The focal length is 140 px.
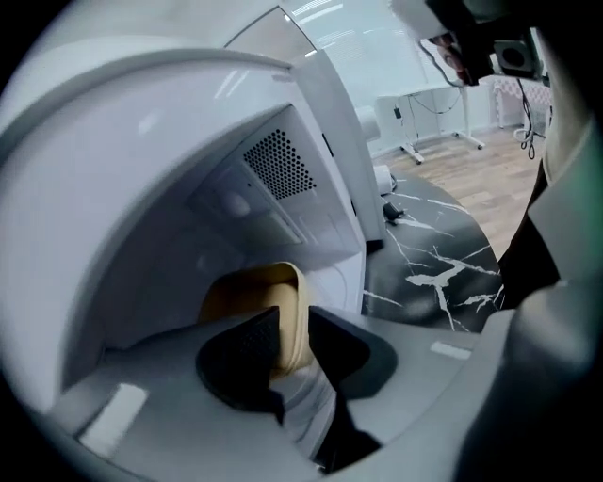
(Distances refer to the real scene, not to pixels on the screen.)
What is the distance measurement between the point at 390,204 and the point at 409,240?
0.233 ft

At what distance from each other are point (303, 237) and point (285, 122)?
0.445 ft

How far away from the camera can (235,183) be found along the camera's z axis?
0.484 ft

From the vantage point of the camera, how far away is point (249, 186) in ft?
0.484

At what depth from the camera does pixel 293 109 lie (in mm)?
76

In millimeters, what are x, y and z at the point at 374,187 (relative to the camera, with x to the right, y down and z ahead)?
(84, -59, 146)

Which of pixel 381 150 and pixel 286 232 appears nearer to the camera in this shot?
pixel 286 232

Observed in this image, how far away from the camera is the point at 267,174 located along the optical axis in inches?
5.08

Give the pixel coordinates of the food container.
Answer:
(250, 293)

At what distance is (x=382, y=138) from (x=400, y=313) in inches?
85.69

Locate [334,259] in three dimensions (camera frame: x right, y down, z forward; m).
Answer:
(0.045, 0.028, 0.190)

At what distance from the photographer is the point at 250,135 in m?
0.097

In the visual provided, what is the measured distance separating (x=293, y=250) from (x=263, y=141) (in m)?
0.155

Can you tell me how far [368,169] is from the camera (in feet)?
0.432

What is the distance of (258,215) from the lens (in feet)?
0.598

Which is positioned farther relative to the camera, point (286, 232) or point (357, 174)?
point (286, 232)

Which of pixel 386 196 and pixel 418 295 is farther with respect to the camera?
pixel 386 196

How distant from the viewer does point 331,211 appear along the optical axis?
0.142 m
